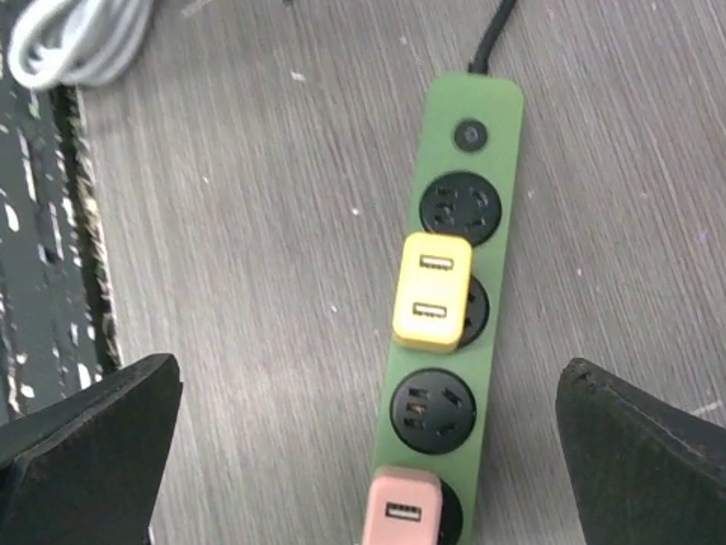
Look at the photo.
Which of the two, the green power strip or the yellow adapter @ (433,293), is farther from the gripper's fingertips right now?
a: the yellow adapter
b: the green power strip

b

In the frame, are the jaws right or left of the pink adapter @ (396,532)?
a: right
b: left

b

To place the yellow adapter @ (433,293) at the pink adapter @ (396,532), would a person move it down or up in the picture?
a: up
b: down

b

